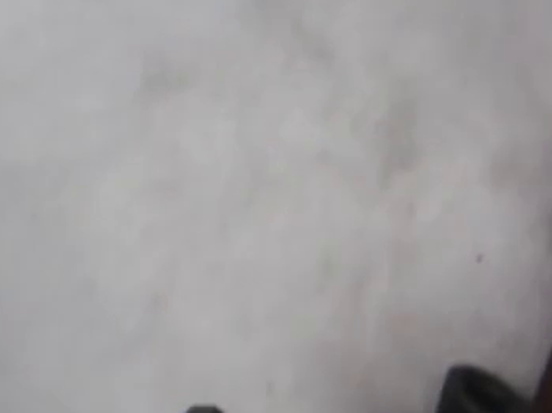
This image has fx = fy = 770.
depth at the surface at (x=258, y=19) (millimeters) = 151
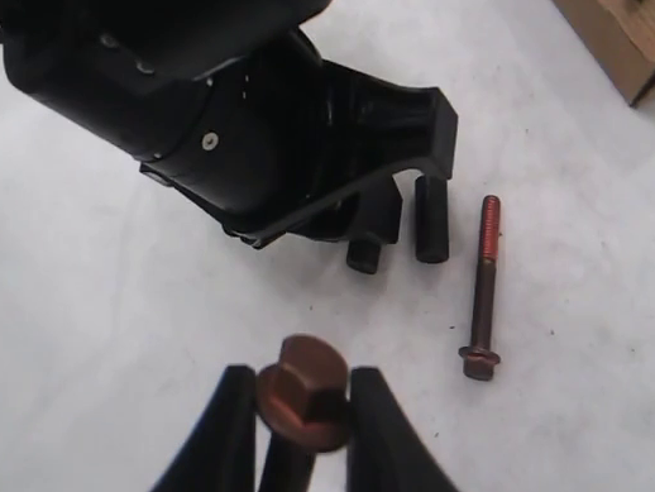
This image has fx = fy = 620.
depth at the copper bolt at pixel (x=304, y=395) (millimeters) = 109
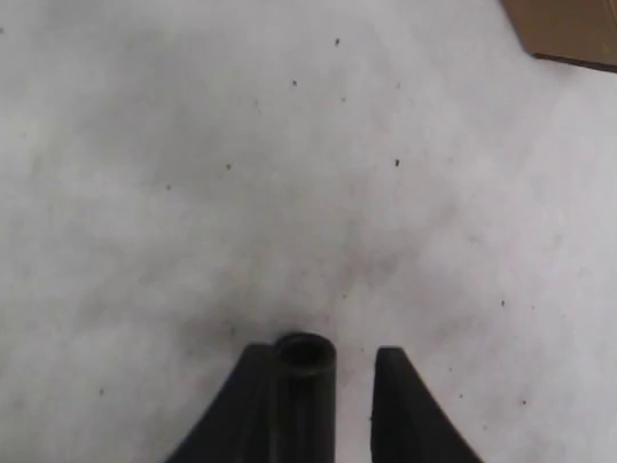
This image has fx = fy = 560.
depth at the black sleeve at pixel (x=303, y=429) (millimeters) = 141
